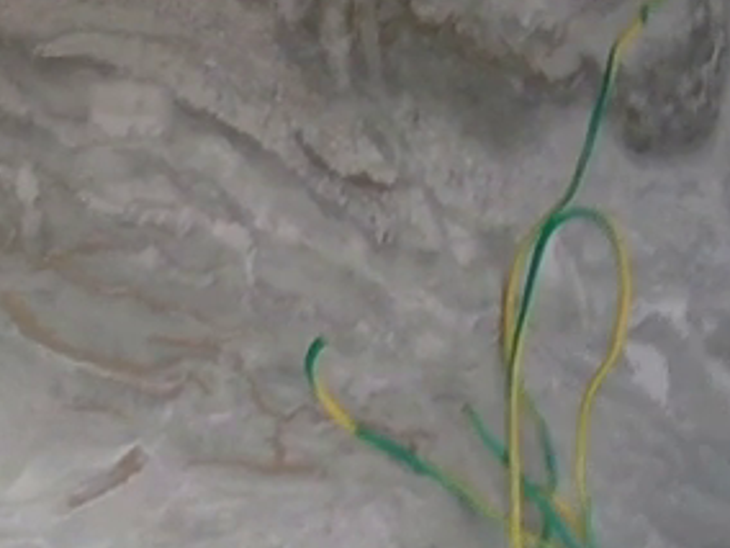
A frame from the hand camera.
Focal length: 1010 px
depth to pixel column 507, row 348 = 34.2 cm
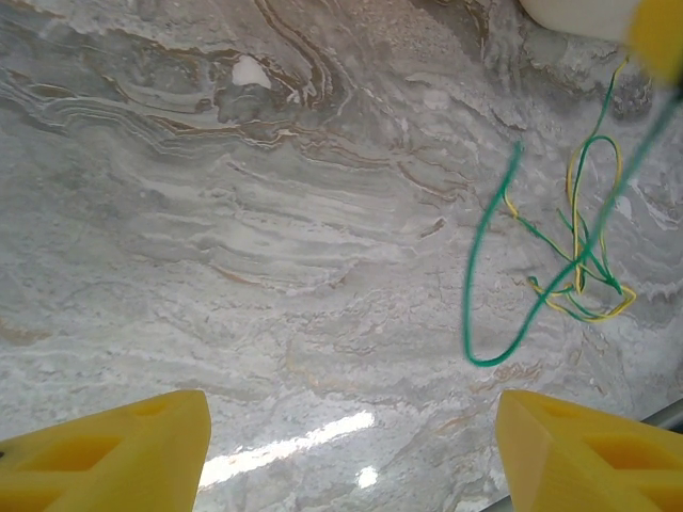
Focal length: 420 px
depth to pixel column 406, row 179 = 27.5 cm
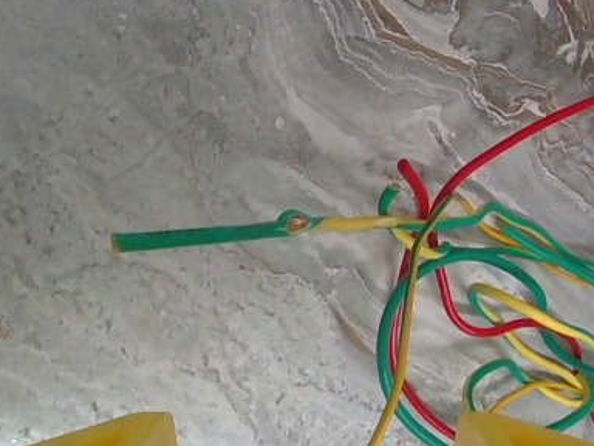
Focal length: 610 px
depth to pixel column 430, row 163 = 16.4 cm
